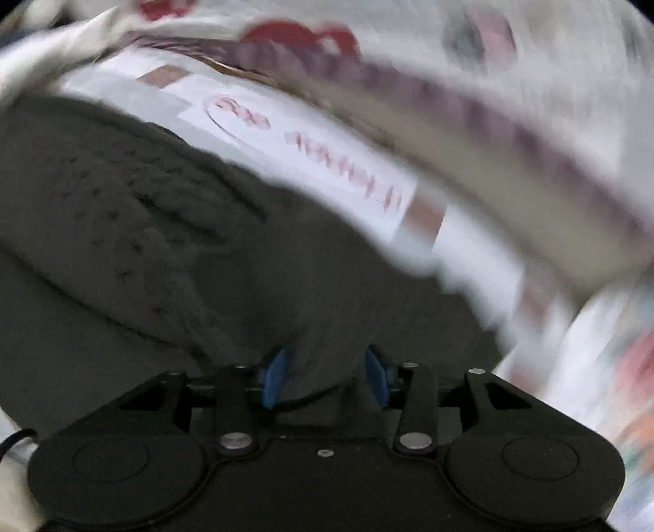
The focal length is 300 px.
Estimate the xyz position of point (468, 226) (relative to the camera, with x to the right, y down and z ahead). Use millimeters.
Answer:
(175, -68, 342)

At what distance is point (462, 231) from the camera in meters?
0.334

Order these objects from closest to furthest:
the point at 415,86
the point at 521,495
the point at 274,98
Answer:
the point at 521,495 → the point at 415,86 → the point at 274,98

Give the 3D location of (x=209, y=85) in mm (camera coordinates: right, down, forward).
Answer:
(-163, -270, 329)

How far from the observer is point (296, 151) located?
310 millimetres

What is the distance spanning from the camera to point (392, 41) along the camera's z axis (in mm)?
258

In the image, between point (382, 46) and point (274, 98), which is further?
point (274, 98)

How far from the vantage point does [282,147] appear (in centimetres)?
30.8

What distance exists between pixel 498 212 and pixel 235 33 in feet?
1.528

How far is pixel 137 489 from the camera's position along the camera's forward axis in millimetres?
36

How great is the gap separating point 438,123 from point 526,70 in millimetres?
133

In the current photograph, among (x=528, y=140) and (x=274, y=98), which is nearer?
(x=528, y=140)

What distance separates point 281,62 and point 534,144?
0.346 meters

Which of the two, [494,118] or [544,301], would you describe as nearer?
[494,118]

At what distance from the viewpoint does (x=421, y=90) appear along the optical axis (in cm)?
28.6

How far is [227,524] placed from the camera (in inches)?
1.35

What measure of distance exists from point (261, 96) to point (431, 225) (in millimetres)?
276

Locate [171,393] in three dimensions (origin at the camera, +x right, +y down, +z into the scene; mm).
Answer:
(-43, 31, 72)

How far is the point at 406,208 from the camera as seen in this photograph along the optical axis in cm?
32.0

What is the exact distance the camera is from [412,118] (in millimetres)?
324

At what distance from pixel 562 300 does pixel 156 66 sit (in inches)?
28.63

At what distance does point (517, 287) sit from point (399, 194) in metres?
0.191

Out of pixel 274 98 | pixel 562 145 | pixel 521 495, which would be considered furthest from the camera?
pixel 274 98
